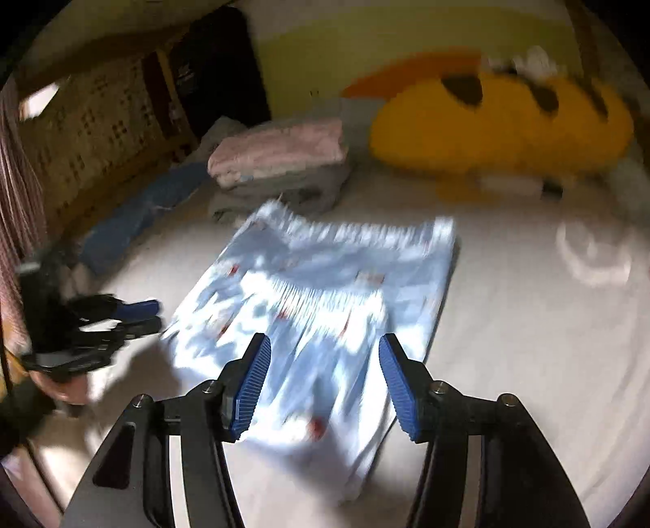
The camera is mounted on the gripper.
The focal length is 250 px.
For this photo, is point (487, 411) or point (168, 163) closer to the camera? point (487, 411)
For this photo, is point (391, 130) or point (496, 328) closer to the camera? point (496, 328)
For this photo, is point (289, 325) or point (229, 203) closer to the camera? point (289, 325)
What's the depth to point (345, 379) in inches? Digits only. 6.7
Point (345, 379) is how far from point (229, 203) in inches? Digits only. 17.2
